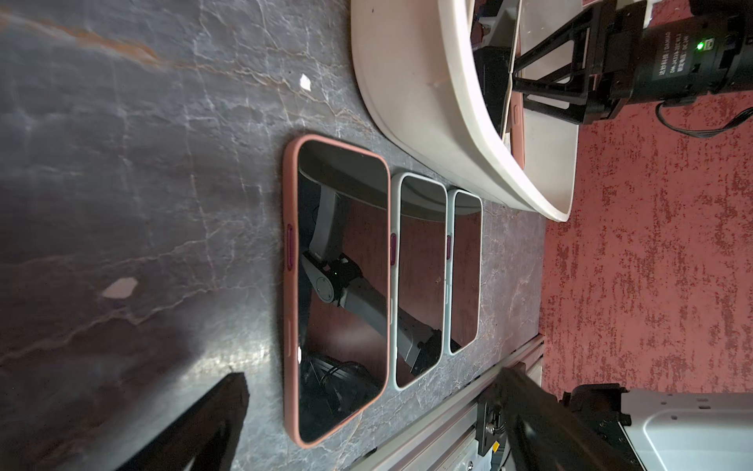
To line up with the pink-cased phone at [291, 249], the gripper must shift left.
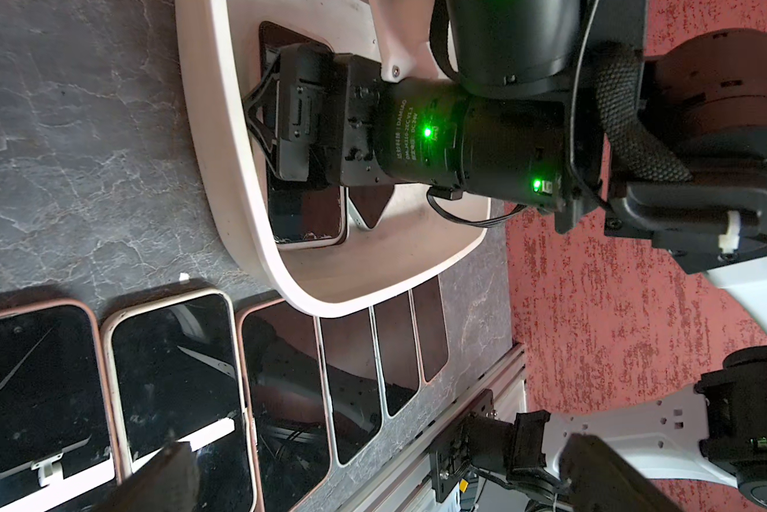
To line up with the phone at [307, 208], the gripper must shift left.
